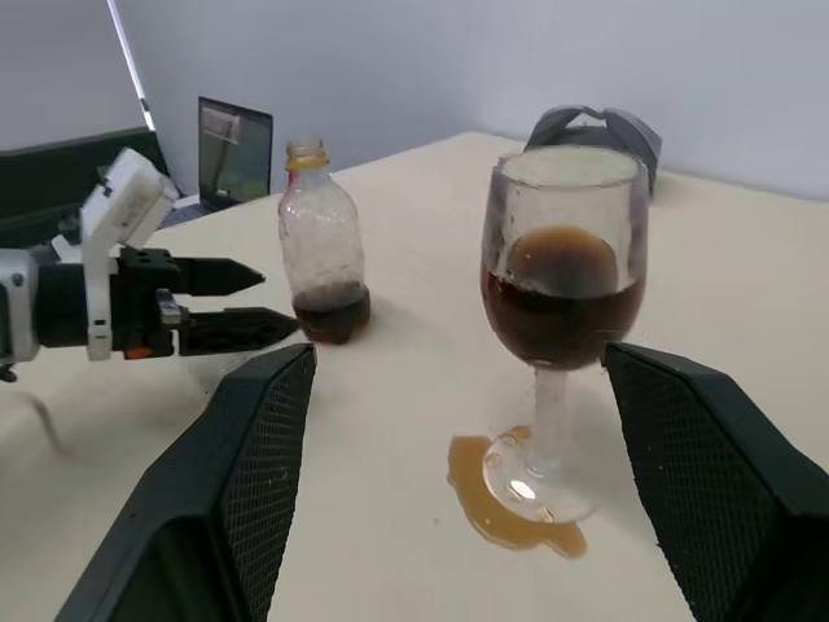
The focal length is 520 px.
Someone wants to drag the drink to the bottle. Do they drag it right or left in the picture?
Left
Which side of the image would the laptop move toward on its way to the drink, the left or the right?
Right
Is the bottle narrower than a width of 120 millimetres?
Yep
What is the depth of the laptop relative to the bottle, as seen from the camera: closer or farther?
Farther
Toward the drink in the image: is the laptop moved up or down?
Down
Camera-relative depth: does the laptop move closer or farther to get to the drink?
Closer
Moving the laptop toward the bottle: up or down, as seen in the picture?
Down
